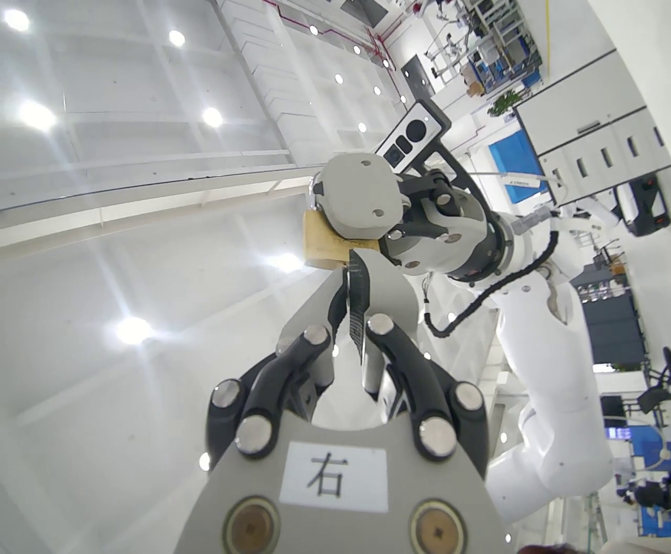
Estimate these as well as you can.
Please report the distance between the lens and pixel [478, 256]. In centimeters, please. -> 20
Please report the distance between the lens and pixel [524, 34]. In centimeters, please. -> 410
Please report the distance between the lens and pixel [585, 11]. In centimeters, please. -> 196
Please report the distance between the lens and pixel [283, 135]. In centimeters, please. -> 390
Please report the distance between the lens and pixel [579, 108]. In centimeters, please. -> 126
